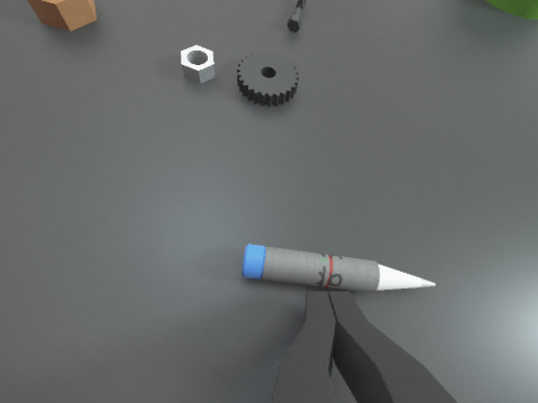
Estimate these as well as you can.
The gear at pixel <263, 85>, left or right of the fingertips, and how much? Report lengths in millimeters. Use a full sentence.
To line the gripper up with the gear at pixel <263, 85>, it needs to move 31 millimeters to the left.
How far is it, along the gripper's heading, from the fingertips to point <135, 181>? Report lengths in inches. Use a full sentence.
Measured along the approach axis, the fingertips are short of point <135, 181> by 1.6 inches.
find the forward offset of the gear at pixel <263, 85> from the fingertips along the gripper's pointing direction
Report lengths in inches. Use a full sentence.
Along the gripper's pointing direction, the gear at pixel <263, 85> lies ahead of the fingertips by 3.3 inches.
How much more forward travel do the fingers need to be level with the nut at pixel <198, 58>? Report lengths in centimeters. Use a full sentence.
Along the tool axis, the nut at pixel <198, 58> sits beyond the tool tip by 9.8 centimeters.
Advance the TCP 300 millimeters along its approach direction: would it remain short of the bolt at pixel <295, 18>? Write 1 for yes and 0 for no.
0
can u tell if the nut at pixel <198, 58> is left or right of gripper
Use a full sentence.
Measured against the claw, the nut at pixel <198, 58> lies left.
